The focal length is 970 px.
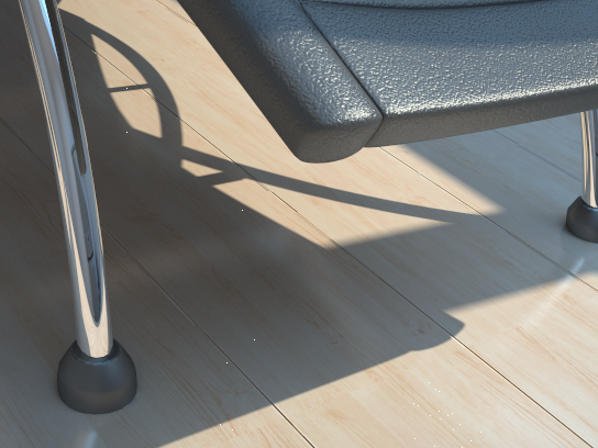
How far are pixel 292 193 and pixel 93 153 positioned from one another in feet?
0.94

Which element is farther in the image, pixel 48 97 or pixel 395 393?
pixel 395 393

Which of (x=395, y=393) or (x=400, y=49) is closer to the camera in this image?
(x=400, y=49)

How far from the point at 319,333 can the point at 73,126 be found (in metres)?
0.36

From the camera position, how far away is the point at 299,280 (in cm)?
118

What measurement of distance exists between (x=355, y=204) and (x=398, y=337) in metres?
0.31

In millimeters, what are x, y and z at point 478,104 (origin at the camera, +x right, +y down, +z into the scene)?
(155, -103, 827)

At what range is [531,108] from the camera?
0.88 meters

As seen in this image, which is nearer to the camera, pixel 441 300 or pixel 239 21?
pixel 239 21

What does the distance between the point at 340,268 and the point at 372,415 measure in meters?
0.27

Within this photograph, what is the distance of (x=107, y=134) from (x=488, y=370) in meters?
0.69

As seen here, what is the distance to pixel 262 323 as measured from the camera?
1.09 m

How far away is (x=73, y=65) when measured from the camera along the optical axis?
166 centimetres

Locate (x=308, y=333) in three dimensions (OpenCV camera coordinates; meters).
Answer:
(0.01, 0.12, 1.09)

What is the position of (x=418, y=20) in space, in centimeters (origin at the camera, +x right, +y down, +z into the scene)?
(11, -19, 89)

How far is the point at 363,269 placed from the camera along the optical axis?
1.22 metres

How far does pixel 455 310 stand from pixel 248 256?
0.26 meters

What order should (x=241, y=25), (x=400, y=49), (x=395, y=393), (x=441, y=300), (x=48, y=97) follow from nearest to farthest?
(x=241, y=25), (x=400, y=49), (x=48, y=97), (x=395, y=393), (x=441, y=300)

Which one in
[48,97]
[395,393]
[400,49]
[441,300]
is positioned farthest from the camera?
[441,300]

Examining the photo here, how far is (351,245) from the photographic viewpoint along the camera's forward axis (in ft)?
4.15

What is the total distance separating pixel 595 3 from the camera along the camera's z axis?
40.5 inches

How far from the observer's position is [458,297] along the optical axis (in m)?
1.19

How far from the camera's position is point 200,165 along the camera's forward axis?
1.40m
